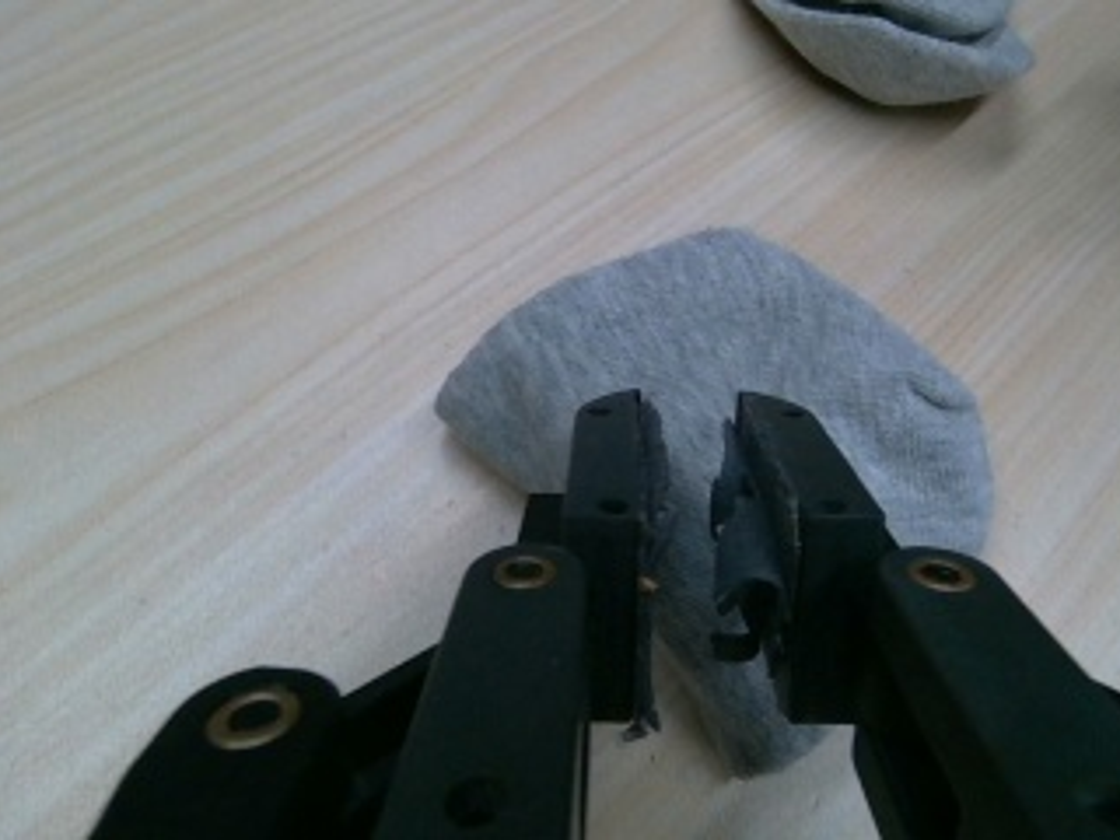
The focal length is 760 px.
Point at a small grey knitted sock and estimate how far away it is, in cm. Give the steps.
Pixel: (908, 50)
Endpoints: (799, 52), (1027, 52)
Apparent size = 1027 - 799 = 228 px
True size ≈ 5.3 cm
Depth = focal length · true size / apparent size = 760 · 5.3 / 228 = 17.7 cm
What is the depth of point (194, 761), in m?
0.05
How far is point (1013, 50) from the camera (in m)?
0.18
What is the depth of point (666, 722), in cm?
11.6
